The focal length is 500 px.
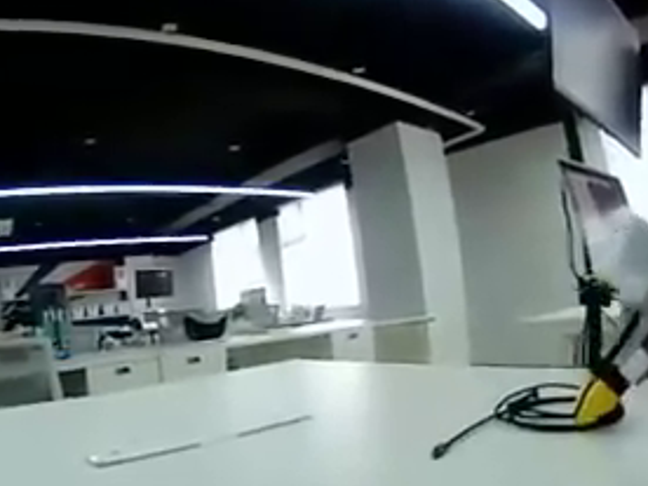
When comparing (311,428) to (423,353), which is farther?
(423,353)

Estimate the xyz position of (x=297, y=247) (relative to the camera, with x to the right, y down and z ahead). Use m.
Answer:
(-0.348, 0.060, 6.420)

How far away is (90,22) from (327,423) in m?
2.972

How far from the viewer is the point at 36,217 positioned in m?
5.344

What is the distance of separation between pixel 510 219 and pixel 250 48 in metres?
3.238

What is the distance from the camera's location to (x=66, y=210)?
5.471 meters

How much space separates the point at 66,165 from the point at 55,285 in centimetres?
172.6

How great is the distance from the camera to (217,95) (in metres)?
4.053

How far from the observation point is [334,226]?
6.152m

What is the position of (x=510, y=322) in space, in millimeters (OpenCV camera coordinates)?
(2009, 761, 4975)

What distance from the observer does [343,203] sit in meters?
6.112

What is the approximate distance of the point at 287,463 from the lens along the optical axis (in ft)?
1.454

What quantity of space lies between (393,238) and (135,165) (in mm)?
2806

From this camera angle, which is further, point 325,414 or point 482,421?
point 325,414

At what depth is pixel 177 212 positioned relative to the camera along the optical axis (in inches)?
244.40

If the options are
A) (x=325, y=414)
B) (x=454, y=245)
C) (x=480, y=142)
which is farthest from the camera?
(x=480, y=142)

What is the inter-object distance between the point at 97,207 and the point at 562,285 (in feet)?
17.501

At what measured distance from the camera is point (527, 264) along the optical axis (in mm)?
4912

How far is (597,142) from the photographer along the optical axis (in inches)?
172.29

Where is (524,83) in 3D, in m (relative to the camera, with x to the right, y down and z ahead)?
(1.986, -1.618, 4.407)

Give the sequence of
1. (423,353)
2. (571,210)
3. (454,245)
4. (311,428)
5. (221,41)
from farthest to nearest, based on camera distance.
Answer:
(454,245), (423,353), (221,41), (571,210), (311,428)

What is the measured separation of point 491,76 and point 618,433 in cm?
441.5

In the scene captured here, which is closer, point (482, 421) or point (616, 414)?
point (616, 414)
